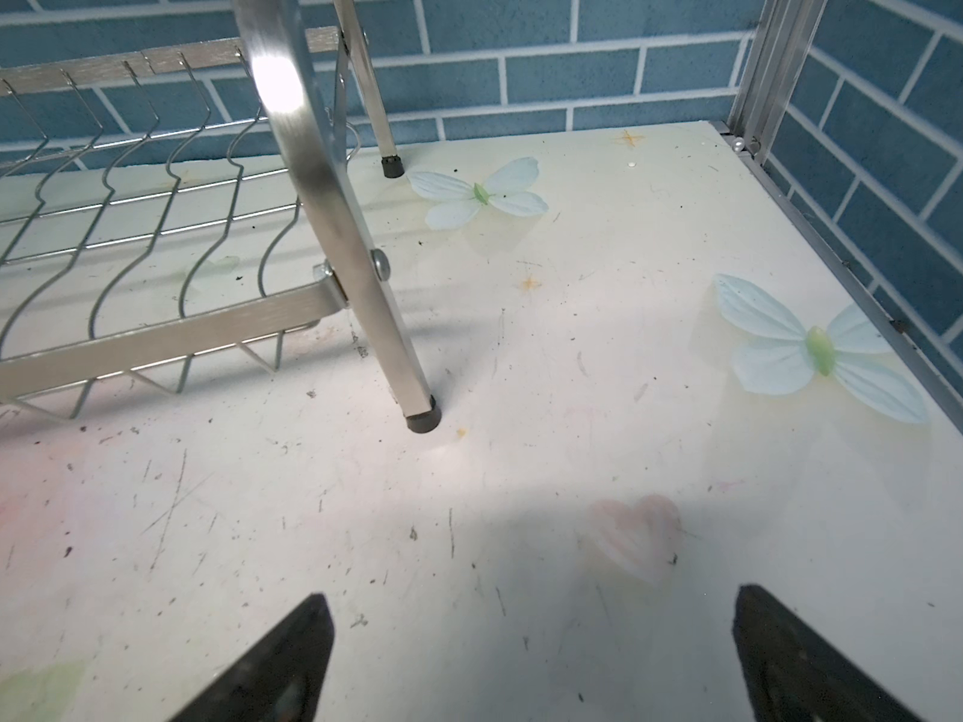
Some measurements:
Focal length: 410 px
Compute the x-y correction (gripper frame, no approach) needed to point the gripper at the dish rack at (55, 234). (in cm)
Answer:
Left 34.9 centimetres and up 4.1 centimetres
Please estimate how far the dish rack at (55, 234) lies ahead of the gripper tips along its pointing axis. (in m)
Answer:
0.245 metres
